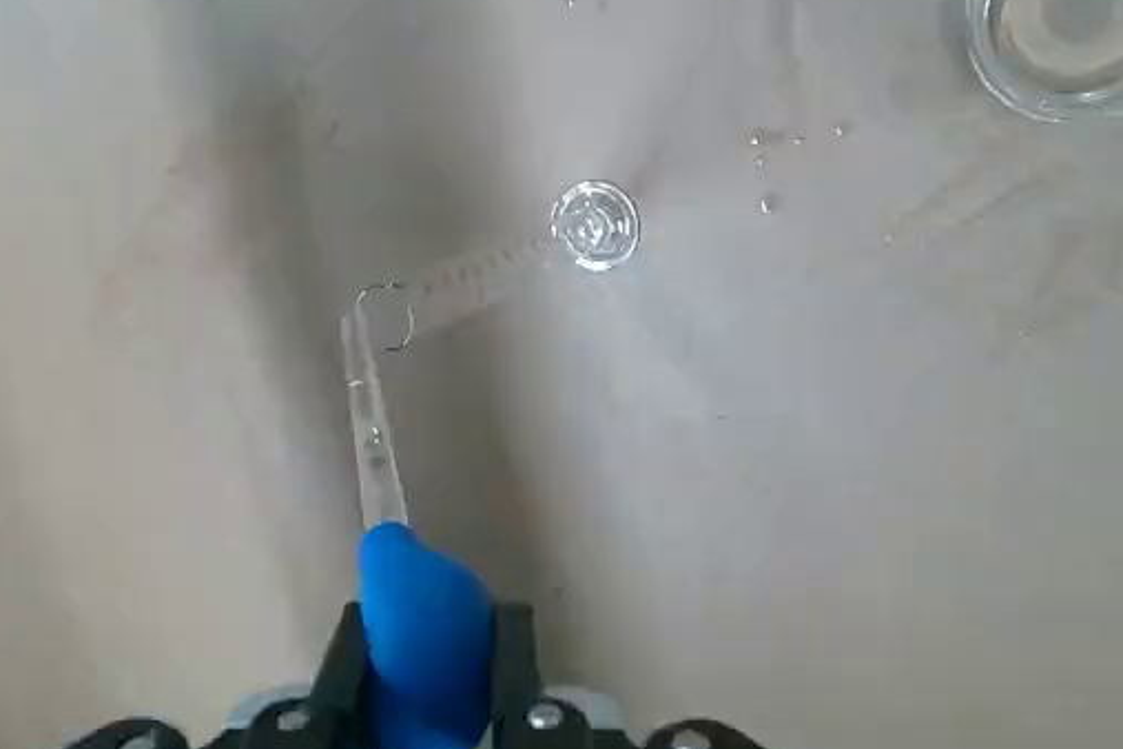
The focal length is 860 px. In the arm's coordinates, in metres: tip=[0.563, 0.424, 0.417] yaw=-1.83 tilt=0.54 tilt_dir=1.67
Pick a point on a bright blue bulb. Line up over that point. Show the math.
Bright blue bulb: at (415, 626)
Going straight down, the gripper lands at: (826, 249)
Offset right in the picture ≈ 0.006 m (measured in the arm's xy plane; from this camera angle, the point appears left of the landing spot)
Offset up in the picture ≈ 0.016 m (measured in the arm's xy plane; from this camera angle, the point appears below the landing spot)
Picture right, in the arm's axes = (cos(yaw), sin(yaw)) = (cos(-1.83), sin(-1.83)) = (-0.256, -0.967)
Picture up, in the arm's axes = (-sin(yaw), cos(yaw)) = (0.967, -0.256)
Move = offset right × picture right + offset up × picture up = 0.006 × (-0.256, -0.967) + 0.016 × (0.967, -0.256) = (0.014, -0.010) m
Target = tip + move = (0.563, 0.424) + (0.014, -0.010) = (0.577, 0.414) m
Distance to move = √(0.014² + (-0.010)²) = 0.017 m
Lined up before the move (within 0.02 m)? 0.017 < 0.02, so yes
